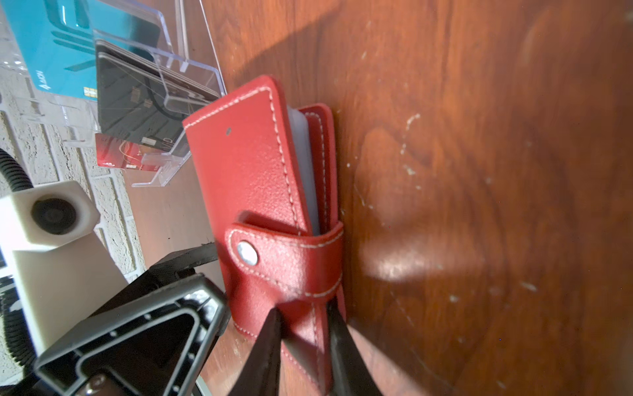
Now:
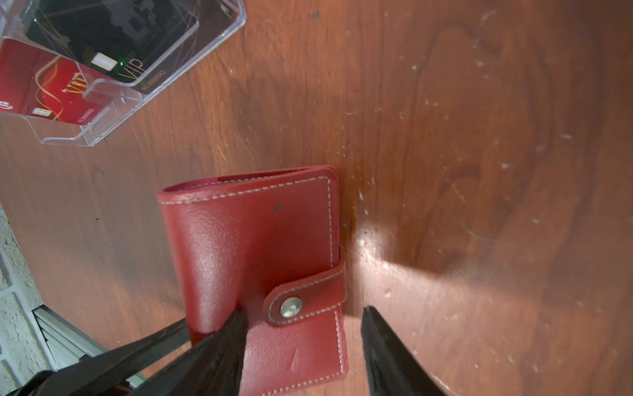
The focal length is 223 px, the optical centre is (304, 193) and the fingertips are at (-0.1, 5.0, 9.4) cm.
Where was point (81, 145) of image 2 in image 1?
[158, 185]
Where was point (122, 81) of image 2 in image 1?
[163, 151]
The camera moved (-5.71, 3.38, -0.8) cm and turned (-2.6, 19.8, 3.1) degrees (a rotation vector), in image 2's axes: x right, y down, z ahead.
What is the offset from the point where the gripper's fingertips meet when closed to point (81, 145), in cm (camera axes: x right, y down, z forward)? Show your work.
In image 1: (158, 185)
Lens distortion: small
Without the rotation = (158, 185) rotated by (2.6, -19.8, -3.1) degrees = (7, 183)
Parallax in x = 7 − 81 = -74 px
Pixels from centre = 7 − 304 = -297 px
Depth = (focal length × move right − pixels from centre × move ahead) / parallax = (223 × (-5.71) − (-297) × (-0.8)) / (-74) = (-1273.33 − 237.6) / (-74) = -1510.93 / (-74) = 20.4 cm
Right of the camera ≈ -20.5 cm
Down from the camera ≈ -4.1 cm
From the fingertips = (right, down, depth) − fingertips = (-20.5, -4.1, 20.4) − (-0.1, 5.0, 9.4) = (-20.4, -9.1, 11.0) cm
Would closing now pinch that exact spot? no
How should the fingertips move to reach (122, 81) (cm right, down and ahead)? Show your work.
In image 1: (163, 151)
Lens distortion: small
Without the rotation = (163, 151) rotated by (2.6, -19.8, -3.1) degrees = (11, 136)
Parallax in x = 11 − 122 = -111 px
Pixels from centre = 11 − 304 = -293 px
Depth = (focal length × move right − pixels from centre × move ahead) / parallax = (223 × (-5.71) − (-293) × (-0.8)) / (-111) = (-1273.33 − 234.4) / (-111) = -1507.73 / (-111) = 13.6 cm
Right of the camera ≈ -11.2 cm
Down from the camera ≈ -6.4 cm
From the fingertips = (right, down, depth) − fingertips = (-11.2, -6.4, 13.6) − (-0.1, 5.0, 9.4) = (-11.1, -11.4, 4.2) cm
Would closing now pinch that exact spot? no
